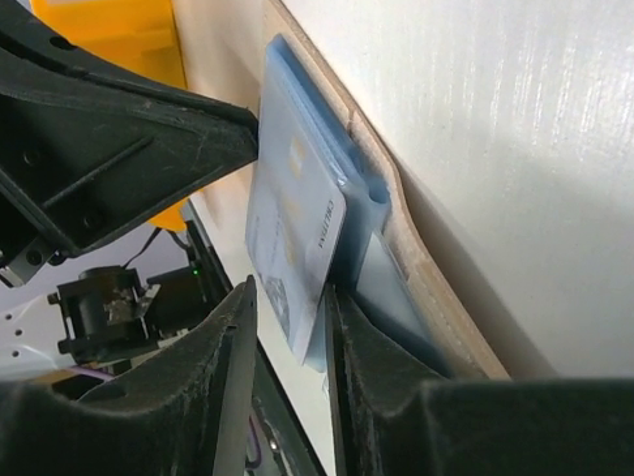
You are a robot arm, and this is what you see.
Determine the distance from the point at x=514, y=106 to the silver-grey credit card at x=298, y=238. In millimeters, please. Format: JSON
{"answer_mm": 88}
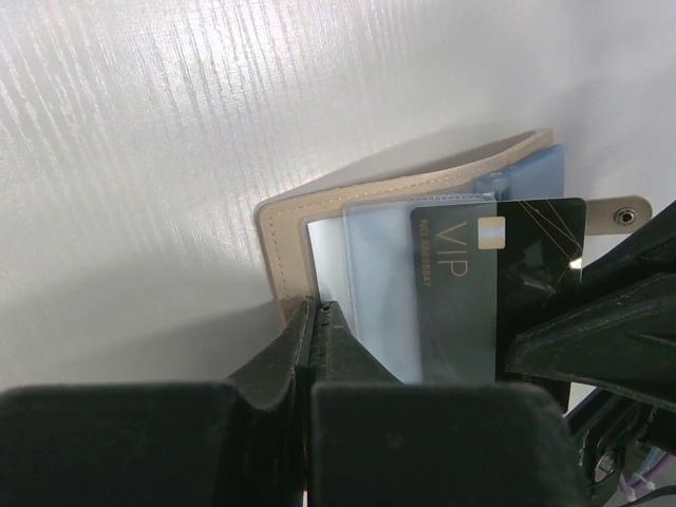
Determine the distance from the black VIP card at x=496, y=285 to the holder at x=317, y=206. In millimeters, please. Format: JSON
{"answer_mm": 66}
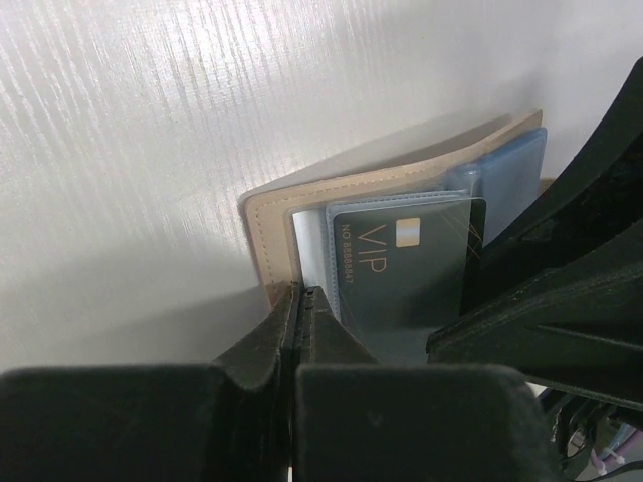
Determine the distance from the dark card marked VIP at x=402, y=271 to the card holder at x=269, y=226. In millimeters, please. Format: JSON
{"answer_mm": 51}
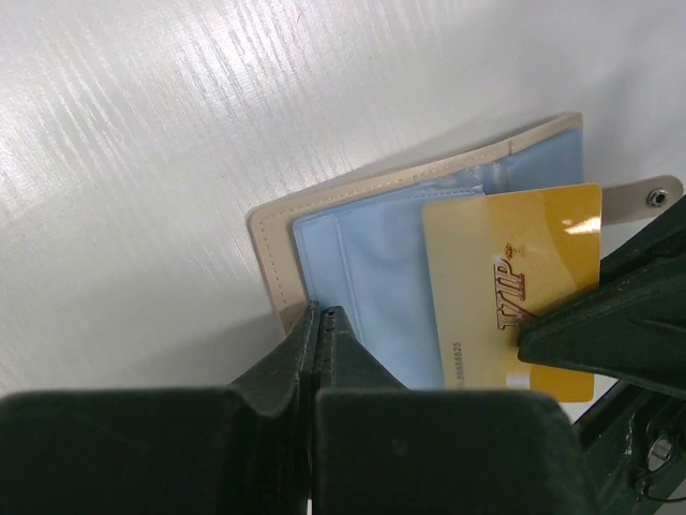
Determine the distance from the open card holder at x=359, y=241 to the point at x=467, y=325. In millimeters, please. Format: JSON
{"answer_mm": 51}
